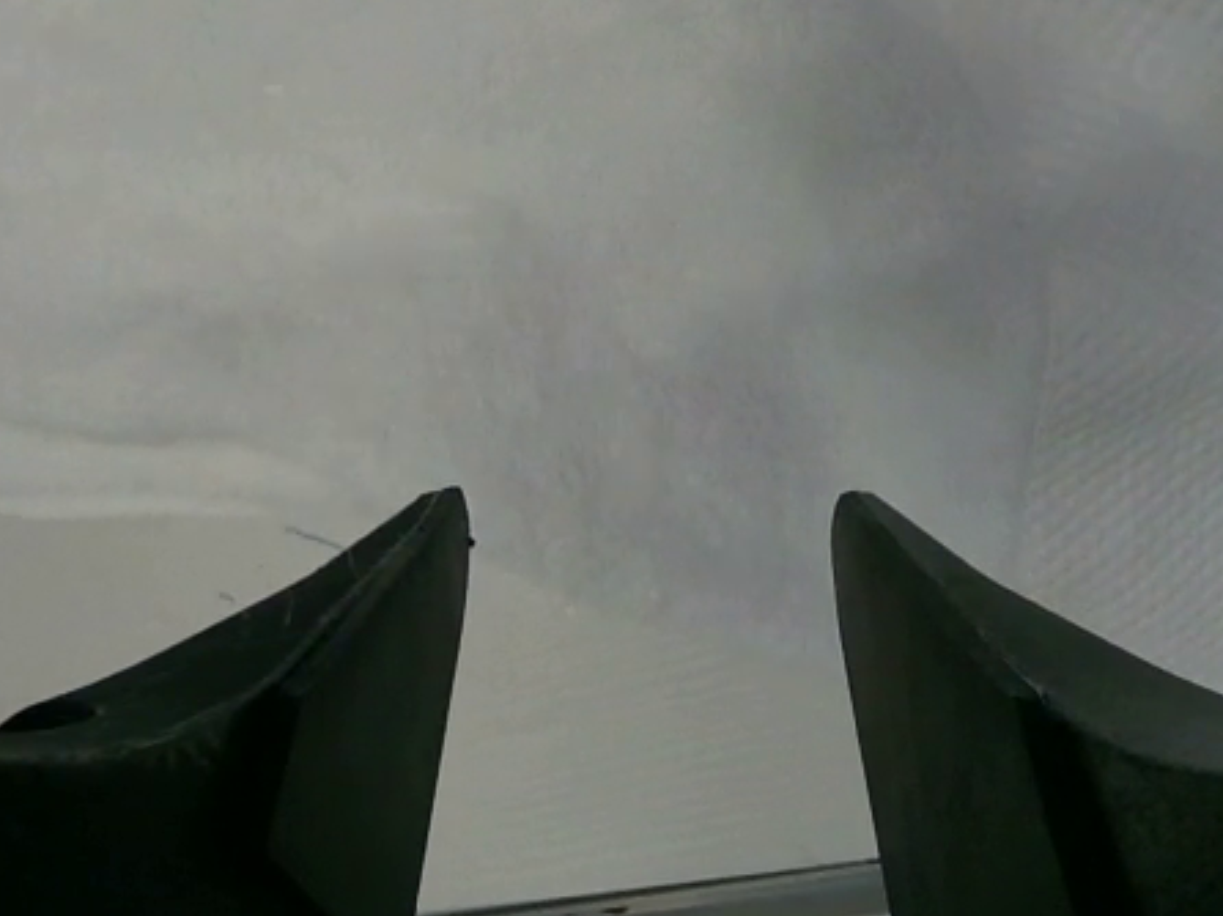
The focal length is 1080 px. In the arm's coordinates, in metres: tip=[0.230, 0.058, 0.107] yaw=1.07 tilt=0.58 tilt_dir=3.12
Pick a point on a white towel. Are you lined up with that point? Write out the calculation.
White towel: pixel (656, 130)
Where the gripper would land: (783, 316)
Gap right in the picture ~ -0.028 m
Gap up in the picture ~ 0.039 m
Picture right, in the arm's axes = (cos(yaw), sin(yaw)) = (cos(1.07), sin(1.07)) = (0.480, 0.877)
Picture up, in the arm's axes = (-sin(yaw), cos(yaw)) = (-0.877, 0.480)
Move = gap right * picture right + gap up * picture up = -0.028 * (0.480, 0.877) + 0.039 * (-0.877, 0.480) = (-0.048, -0.006) m
Goal = tip + move = (0.230, 0.058) + (-0.048, -0.006) = (0.182, 0.052) m
Length of the move = sqrt((-0.048)**2 + (-0.006)**2) = 0.048 m
Lined up (within 0.02 m)? 0.048 >= 0.02, so no
